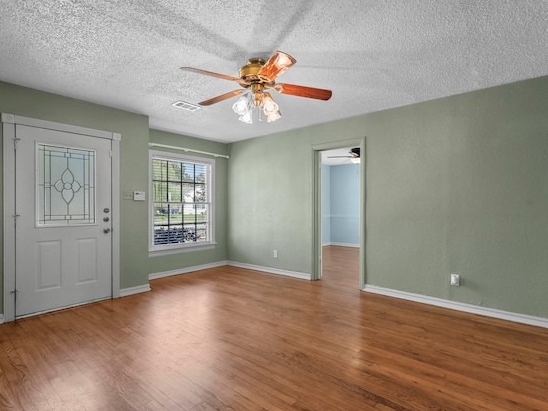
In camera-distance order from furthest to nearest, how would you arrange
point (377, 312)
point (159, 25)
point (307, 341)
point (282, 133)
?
point (282, 133) → point (377, 312) → point (307, 341) → point (159, 25)

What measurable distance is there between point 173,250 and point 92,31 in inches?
150

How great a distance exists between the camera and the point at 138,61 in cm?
278

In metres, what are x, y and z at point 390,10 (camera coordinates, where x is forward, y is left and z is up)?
(1.93, -0.79, 1.31)

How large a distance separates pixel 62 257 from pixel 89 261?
30cm

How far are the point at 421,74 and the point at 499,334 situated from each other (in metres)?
2.64

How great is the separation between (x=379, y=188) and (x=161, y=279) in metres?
3.87

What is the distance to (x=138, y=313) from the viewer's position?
3.51 m

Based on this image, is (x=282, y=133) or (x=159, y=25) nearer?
(x=159, y=25)

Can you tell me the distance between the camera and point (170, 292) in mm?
4346

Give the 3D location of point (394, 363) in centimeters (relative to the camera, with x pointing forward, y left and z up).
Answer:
(223, -94, -122)

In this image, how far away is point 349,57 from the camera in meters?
2.58

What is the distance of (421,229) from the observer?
365cm

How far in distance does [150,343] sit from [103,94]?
287cm

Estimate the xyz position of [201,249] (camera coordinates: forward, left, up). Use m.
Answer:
(5.87, 1.39, -0.86)

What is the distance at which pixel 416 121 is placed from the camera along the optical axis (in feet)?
12.1

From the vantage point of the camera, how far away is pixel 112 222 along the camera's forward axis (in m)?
4.17

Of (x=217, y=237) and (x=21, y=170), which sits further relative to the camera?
(x=217, y=237)

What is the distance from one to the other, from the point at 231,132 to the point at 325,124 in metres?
1.73

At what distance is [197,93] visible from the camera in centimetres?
354

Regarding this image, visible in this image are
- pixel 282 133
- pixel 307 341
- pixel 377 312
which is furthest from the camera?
pixel 282 133

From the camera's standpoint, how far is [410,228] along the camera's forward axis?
374 centimetres

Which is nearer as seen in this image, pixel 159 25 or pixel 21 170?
pixel 159 25
